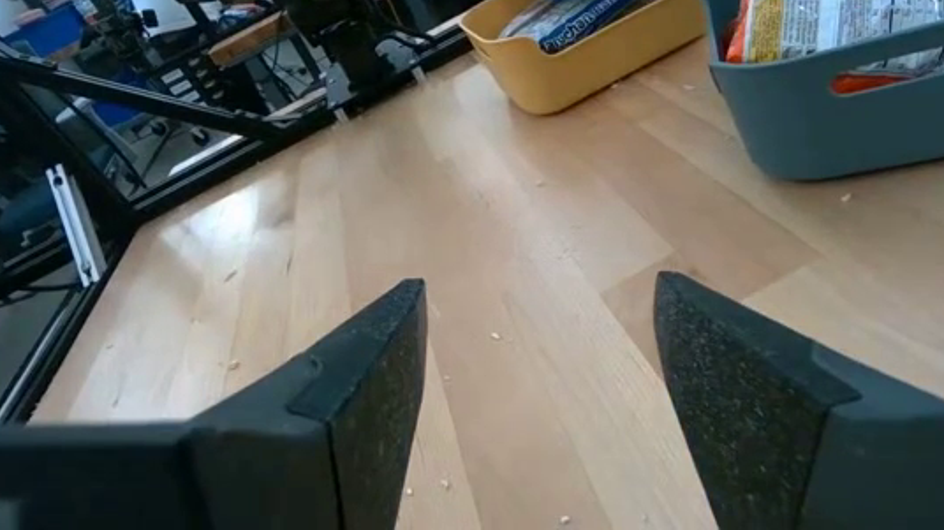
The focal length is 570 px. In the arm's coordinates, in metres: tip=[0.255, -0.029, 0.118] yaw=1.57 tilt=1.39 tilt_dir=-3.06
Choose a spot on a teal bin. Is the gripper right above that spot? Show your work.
Teal bin: pixel (819, 134)
Spot straight below the gripper: below the picture
Error right in the picture ≈ 0.123 m
Error up in the picture ≈ 0.167 m
Picture right, in the arm's axes = (cos(yaw), sin(yaw)) = (cos(1.57), sin(1.57)) = (0.001, 1.000)
Picture up, in the arm's axes = (-sin(yaw), cos(yaw)) = (-1.000, 0.001)
Move = error right · picture right + error up · picture up = 0.123 · (0.001, 1.000) + 0.167 · (-1.000, 0.001) = (-0.167, 0.123) m
Target = tip + move = (0.255, -0.029) + (-0.167, 0.123) = (0.088, 0.094) m
Distance to move = √((-0.167)² + 0.123²) = 0.207 m
Lined up (within 0.02 m)? 0.207 ≥ 0.02, so no
